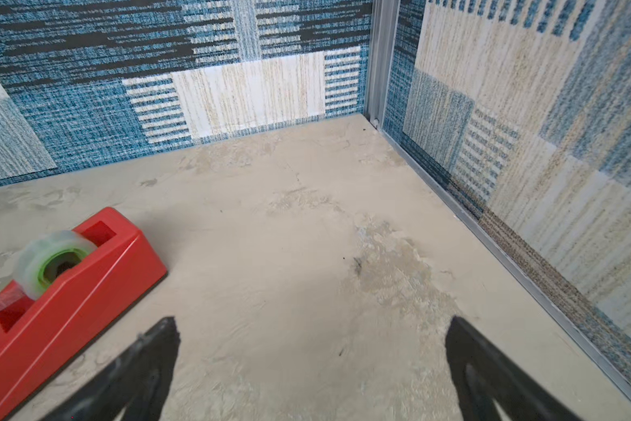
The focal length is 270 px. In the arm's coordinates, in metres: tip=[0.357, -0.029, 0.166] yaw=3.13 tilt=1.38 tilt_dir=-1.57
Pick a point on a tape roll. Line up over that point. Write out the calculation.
Tape roll: pixel (54, 261)
Going straight down, the gripper lands: below the image
Offset right in the image ≈ -0.207 m
Offset up in the image ≈ 0.087 m
Image right, in the arm's axes = (cos(yaw), sin(yaw)) = (cos(3.13), sin(3.13)) = (-1.000, 0.012)
Image up, in the arm's axes = (-sin(yaw), cos(yaw)) = (-0.012, -1.000)
Move = offset right × image right + offset up × image up = -0.207 × (-1.000, 0.012) + 0.087 × (-0.012, -1.000) = (0.206, -0.089) m
New position = tip + move = (0.357, -0.029) + (0.206, -0.089) = (0.563, -0.118) m
Length of the move = √(0.206² + (-0.089)²) = 0.224 m
Lined up before the move (within 0.02 m)? 0.224 ≥ 0.02, so no
